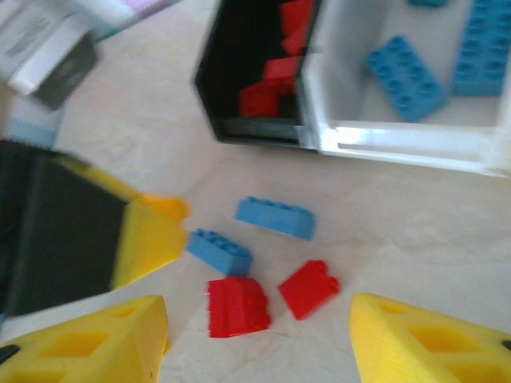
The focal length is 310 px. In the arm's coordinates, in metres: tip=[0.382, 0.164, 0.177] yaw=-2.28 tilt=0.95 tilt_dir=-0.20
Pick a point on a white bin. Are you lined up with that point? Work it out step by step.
White bin: pixel (399, 148)
Where the gripper would land if lowered vertically: (388, 304)
Error right in the image: about 0.029 m
Error up in the image: about 0.096 m
Image right, in the arm's axes = (cos(yaw), sin(yaw)) = (cos(-2.28), sin(-2.28)) = (-0.651, -0.759)
Image up, in the arm's axes = (-sin(yaw), cos(yaw)) = (0.759, -0.651)
Move = error right * image right + error up * image up = 0.029 * (-0.651, -0.759) + 0.096 * (0.759, -0.651) = (0.054, -0.085) m
New position = tip + move = (0.382, 0.164) + (0.054, -0.085) = (0.436, 0.079) m
Length of the move = sqrt(0.054^2 + (-0.085)^2) = 0.101 m
Lined up (within 0.02 m)? 0.101 >= 0.02, so no
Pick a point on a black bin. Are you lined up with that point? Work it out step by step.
Black bin: pixel (239, 80)
Where the gripper would land if lowered vertically: (388, 304)
Error right in the image: about -0.107 m
Error up in the image: about 0.219 m
Image right, in the arm's axes = (cos(yaw), sin(yaw)) = (cos(-2.28), sin(-2.28)) = (-0.651, -0.759)
Image up, in the arm's axes = (-sin(yaw), cos(yaw)) = (0.759, -0.651)
Move = error right * image right + error up * image up = -0.107 * (-0.651, -0.759) + 0.219 * (0.759, -0.651) = (0.236, -0.061) m
New position = tip + move = (0.382, 0.164) + (0.236, -0.061) = (0.618, 0.103) m
Length of the move = sqrt(0.236^2 + (-0.061)^2) = 0.244 m
Lined up (within 0.02 m)? 0.244 >= 0.02, so no
